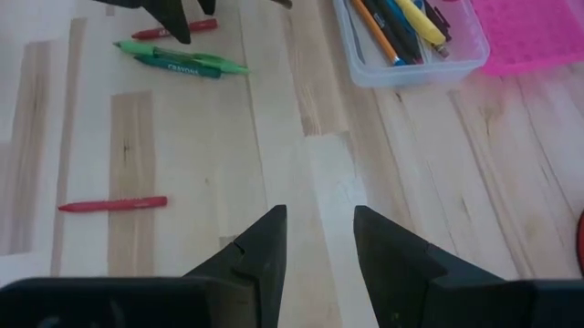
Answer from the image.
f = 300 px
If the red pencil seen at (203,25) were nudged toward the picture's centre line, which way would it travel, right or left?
Right
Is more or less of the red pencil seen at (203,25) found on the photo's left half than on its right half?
More
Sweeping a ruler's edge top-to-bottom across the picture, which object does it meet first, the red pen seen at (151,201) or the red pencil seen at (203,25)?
The red pencil
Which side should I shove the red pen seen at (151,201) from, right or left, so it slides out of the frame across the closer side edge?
Right
